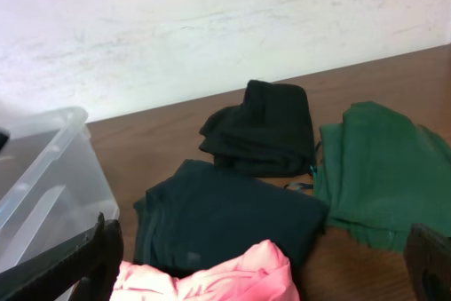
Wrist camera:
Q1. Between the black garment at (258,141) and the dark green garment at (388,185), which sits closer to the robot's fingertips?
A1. The dark green garment

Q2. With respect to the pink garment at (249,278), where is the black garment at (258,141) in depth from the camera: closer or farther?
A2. Farther

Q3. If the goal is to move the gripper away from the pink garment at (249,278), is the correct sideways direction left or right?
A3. Right

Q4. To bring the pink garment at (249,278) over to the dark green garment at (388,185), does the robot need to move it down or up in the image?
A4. Up

